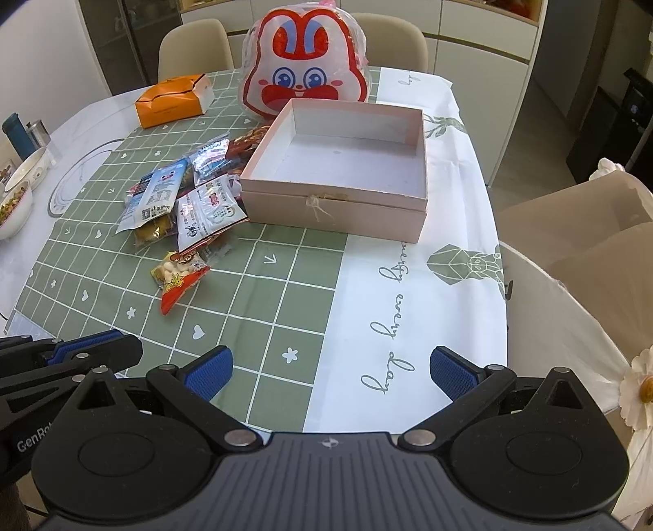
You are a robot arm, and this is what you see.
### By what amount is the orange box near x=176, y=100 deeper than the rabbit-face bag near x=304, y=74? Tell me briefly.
By about 4 inches.

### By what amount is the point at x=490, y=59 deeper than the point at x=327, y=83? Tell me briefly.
By about 20 inches.

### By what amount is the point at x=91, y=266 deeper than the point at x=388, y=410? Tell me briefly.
By about 4 inches.

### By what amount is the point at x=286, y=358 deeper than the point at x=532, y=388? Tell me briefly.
By about 8 inches.

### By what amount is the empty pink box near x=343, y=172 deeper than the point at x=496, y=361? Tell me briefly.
By about 6 inches.

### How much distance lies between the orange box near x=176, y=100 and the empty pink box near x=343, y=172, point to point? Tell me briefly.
I get 16 inches.

